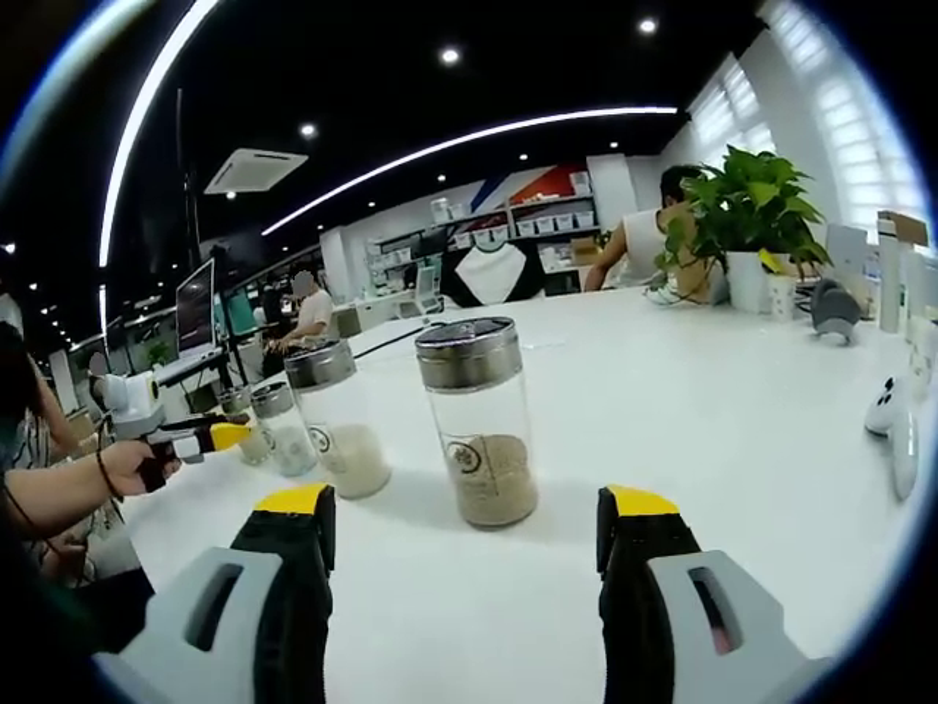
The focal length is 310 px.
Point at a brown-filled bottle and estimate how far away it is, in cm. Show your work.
Position in the image: (477, 423)
Endpoints: (437, 430), (528, 416)
Size in the image = √((528 - 437)² + (430 - 416)²) = 92 px
Real size ≈ 4.9 cm
Distance from the camera = focal length × real size / size in the image = 310 × 4.9 / 92 = 16.5 cm
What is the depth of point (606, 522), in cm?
8.4
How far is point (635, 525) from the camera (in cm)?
7.0
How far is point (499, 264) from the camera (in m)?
1.322
